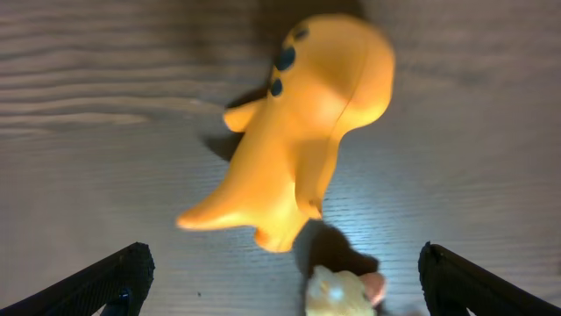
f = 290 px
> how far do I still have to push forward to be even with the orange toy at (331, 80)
~7.0 cm
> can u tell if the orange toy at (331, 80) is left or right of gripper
right
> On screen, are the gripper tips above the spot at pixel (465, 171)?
no
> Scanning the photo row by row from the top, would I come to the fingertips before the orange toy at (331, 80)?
no
